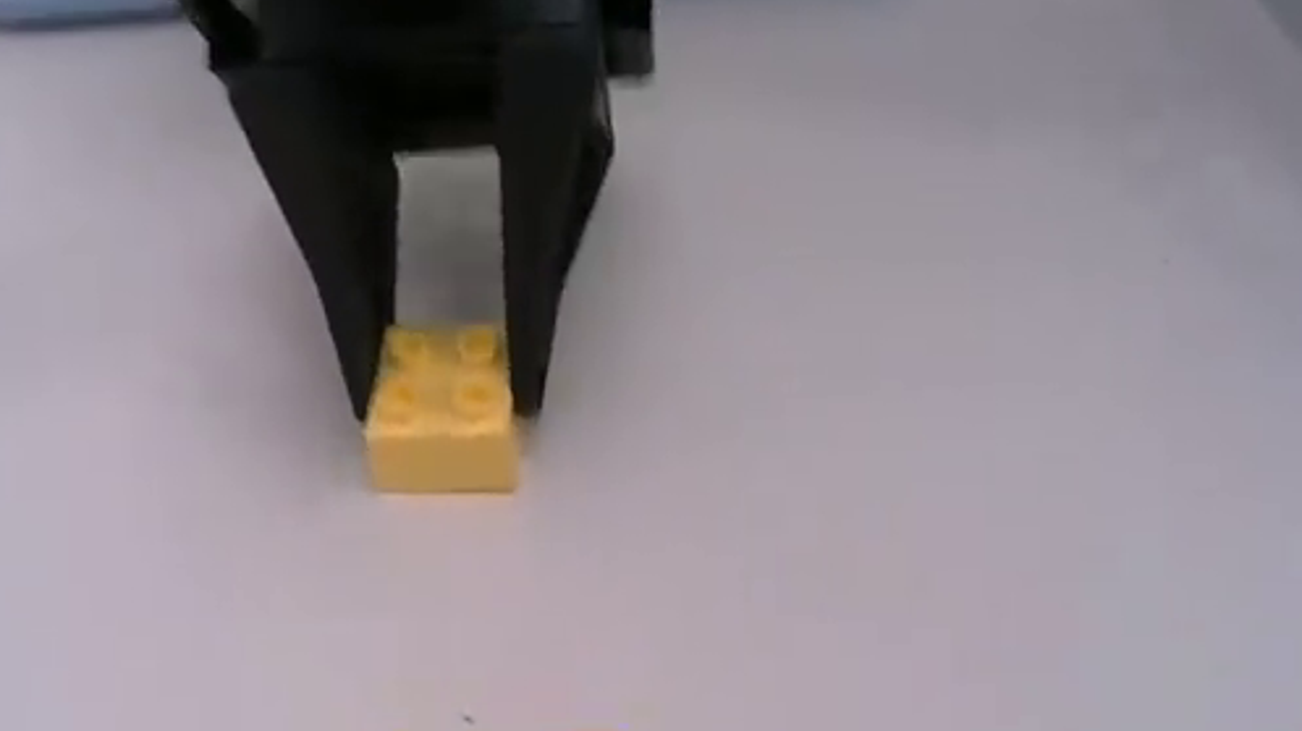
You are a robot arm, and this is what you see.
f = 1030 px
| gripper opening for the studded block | 3.2 centimetres |
